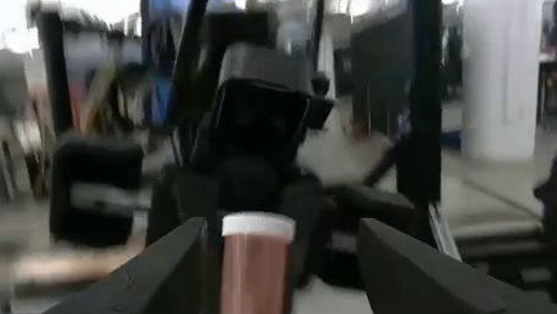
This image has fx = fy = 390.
Measured from the camera, the spot at (x=489, y=150) is 3.90 m away.
Of the spot at (x=372, y=256) and the spot at (x=33, y=237), the shallower in depth is the spot at (x=372, y=256).
In this image, the depth of the spot at (x=256, y=201) is roughly 0.20 m.
